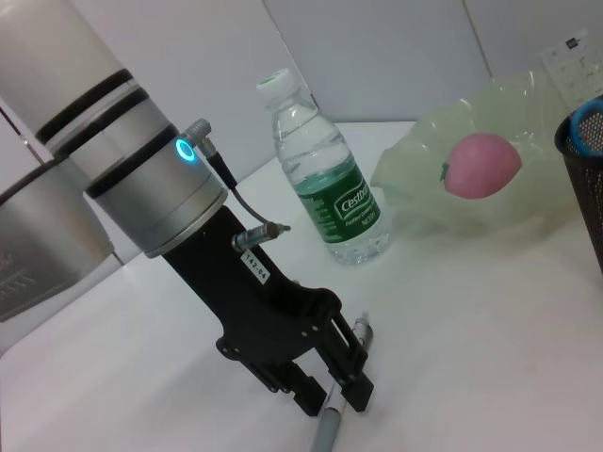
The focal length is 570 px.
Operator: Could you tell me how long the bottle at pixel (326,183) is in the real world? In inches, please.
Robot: 7.1 in
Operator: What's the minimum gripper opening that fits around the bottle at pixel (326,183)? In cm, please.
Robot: 5.9 cm
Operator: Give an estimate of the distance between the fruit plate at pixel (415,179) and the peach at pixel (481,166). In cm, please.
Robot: 8.9 cm
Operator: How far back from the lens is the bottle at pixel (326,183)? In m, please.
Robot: 0.478 m
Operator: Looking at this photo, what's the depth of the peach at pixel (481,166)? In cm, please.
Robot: 45.2 cm
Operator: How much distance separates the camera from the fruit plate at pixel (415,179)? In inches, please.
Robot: 21.0 in
